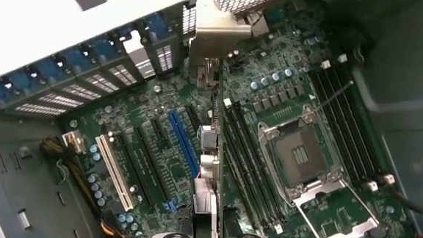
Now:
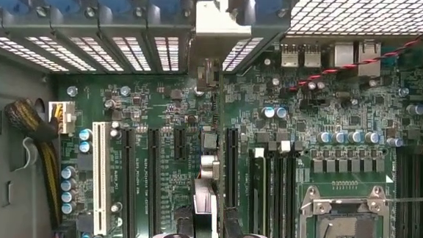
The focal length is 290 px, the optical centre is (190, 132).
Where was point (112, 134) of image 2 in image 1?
[111, 140]
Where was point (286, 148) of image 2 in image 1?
[228, 102]
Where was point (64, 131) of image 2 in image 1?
[79, 150]
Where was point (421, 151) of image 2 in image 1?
[321, 67]
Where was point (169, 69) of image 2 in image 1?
[130, 83]
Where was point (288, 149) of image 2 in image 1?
[229, 103]
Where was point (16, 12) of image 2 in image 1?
[30, 87]
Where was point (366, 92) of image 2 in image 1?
[271, 43]
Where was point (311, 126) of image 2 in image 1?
[243, 82]
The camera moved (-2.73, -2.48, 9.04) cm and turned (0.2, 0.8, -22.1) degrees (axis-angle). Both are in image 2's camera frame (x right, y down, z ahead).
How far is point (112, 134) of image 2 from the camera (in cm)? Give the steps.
In image 1: (111, 140)
Lens distortion: small
Without the rotation = (111, 140) rotated by (-0.2, -0.8, 22.1) degrees = (109, 110)
Shift in y = 110 - 134 = -24 px
Pixels from centre = 110 - 132 = -22 px
Depth = (focal length * move down - pixels from centre * move ahead) / shift = (290 * (-2.48) - (-22) * 9.04) / (-24) = (-719.2 - (-198.88)) / (-24) = -520.32 / (-24) = 21.7 cm
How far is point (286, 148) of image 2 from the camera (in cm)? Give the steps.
In image 1: (228, 102)
Lens distortion: small
Without the rotation = (228, 102) rotated by (-0.2, -0.8, 22.1) degrees = (232, 119)
Shift in x = 232 - 286 = -54 px
Pixels from centre = 232 - 190 = 42 px
Depth = (focal length * move right - pixels from centre * move ahead) / shift = (290 * (-2.73) - 42 * 9.04) / (-54) = (-791.7 - 379.68) / (-54) = -1171.38 / (-54) = 21.7 cm
